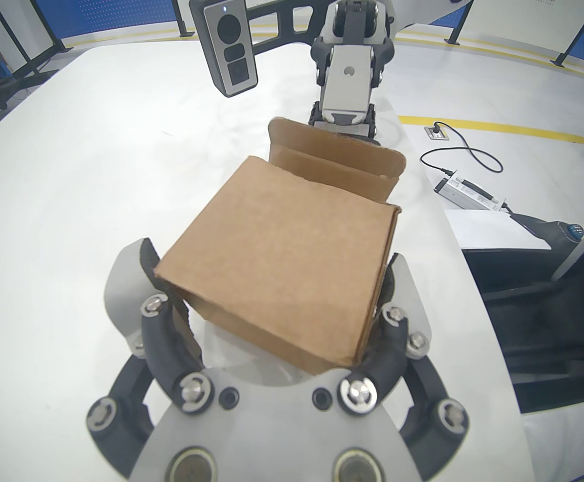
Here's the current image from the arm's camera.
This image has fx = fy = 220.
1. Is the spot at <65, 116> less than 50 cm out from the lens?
yep
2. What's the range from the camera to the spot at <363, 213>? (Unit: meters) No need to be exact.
Roughly 0.11 m.
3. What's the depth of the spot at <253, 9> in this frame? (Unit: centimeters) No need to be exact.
Estimated at 15 cm.
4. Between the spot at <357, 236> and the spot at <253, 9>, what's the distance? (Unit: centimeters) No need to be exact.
Somewhere around 19 cm.
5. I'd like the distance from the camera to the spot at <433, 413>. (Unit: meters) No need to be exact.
0.06 m.
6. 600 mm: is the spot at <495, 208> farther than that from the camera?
yep
